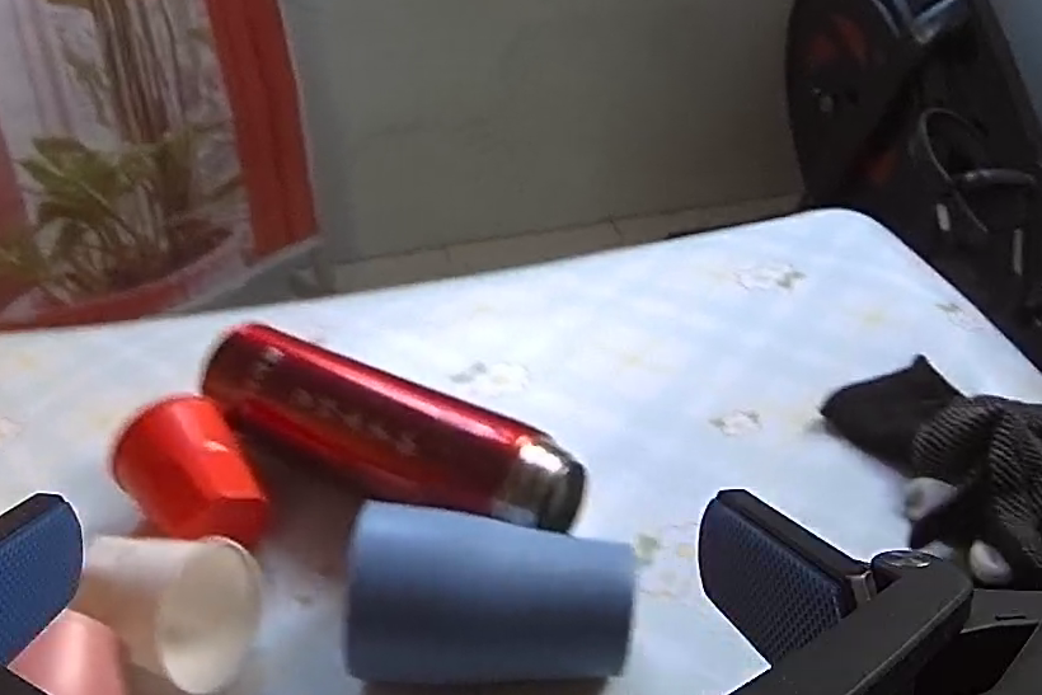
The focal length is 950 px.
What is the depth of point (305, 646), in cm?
38.5
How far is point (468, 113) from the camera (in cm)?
152.5
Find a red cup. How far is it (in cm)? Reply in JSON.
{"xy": [188, 470], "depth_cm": 41.6}
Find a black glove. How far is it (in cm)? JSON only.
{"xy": [995, 470], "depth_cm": 34.5}
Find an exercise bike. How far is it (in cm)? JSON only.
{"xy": [1008, 102], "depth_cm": 87.1}
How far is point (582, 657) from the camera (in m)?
0.32
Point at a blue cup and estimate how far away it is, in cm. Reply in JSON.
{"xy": [487, 613], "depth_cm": 31.9}
